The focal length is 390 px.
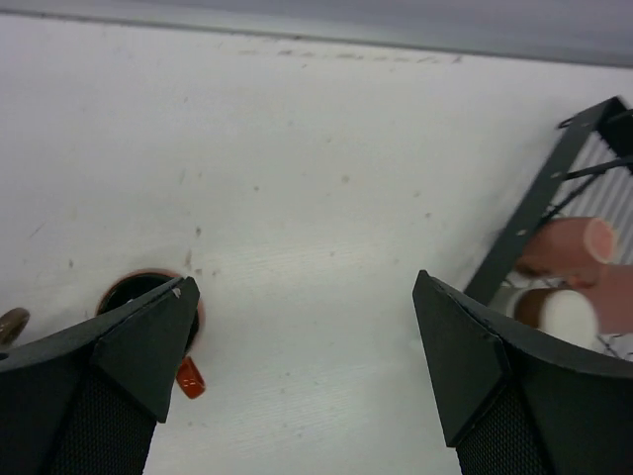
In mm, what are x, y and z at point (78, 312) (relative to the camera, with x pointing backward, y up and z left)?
(-318, -60, 203)

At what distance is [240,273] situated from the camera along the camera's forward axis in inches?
14.43

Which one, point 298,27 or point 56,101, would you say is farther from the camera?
point 298,27

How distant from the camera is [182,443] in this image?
331 mm

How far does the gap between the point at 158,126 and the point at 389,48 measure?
0.283m

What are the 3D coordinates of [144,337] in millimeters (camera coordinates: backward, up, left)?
(-108, -27, 50)

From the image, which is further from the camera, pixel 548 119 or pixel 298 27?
pixel 548 119

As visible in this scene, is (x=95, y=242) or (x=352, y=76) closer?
(x=95, y=242)

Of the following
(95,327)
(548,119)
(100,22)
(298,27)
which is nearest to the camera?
(95,327)

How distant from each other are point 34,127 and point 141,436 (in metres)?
0.330

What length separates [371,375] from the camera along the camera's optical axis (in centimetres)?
39.7

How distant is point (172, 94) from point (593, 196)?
54.3cm

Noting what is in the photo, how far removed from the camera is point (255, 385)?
1.173 ft

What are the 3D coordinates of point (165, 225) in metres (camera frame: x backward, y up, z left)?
(-0.350, 0.014, 0.143)

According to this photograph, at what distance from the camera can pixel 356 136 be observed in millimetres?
429

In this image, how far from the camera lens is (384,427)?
394mm

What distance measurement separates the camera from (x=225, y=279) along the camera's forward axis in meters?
0.361

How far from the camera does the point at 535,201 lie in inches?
17.21

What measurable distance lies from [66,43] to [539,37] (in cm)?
58.3

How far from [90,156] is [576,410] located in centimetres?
38.2

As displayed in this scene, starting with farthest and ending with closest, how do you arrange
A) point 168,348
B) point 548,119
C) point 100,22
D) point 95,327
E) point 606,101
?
point 548,119, point 606,101, point 100,22, point 168,348, point 95,327

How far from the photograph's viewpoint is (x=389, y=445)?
0.393 m

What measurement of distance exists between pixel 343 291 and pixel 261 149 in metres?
0.167
